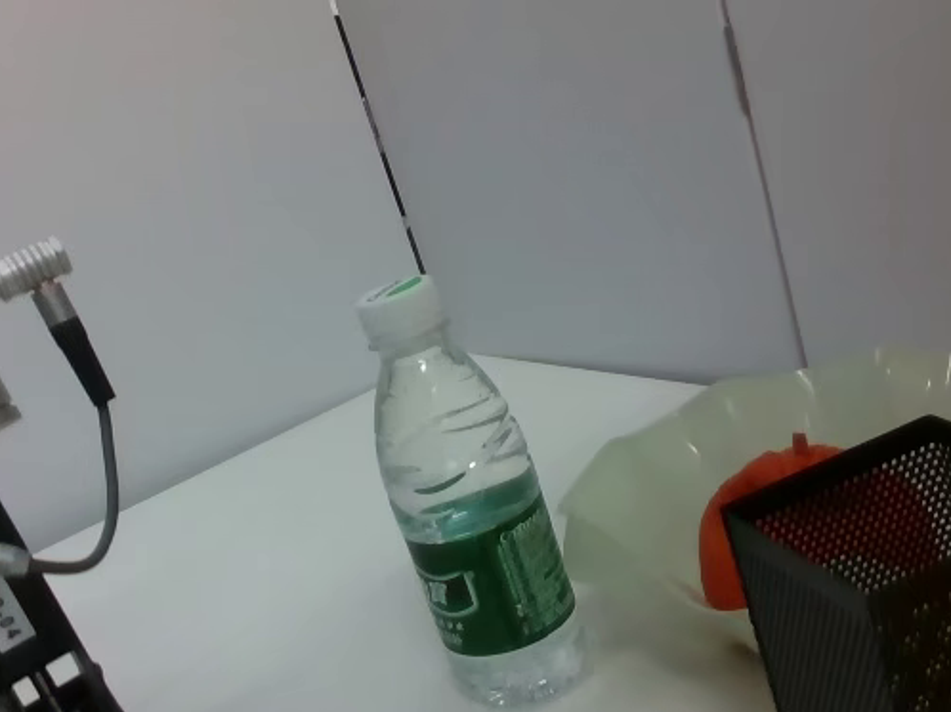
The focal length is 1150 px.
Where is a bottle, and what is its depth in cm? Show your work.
Pixel: (474, 518)
Opposite edges: (392, 285), (537, 700)
Span in the image = √((537 − 392)² + (700 − 285)²) = 440 px
Actual span ≈ 17.7 cm
Depth = focal length × actual span ÷ span in the image = 1150 × 17.7 ÷ 440 = 46.3 cm
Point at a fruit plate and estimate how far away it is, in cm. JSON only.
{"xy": [657, 480], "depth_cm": 54.1}
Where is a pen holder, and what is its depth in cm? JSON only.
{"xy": [887, 651], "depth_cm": 27.7}
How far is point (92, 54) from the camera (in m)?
0.862
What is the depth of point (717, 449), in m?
0.552
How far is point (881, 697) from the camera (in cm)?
28.6
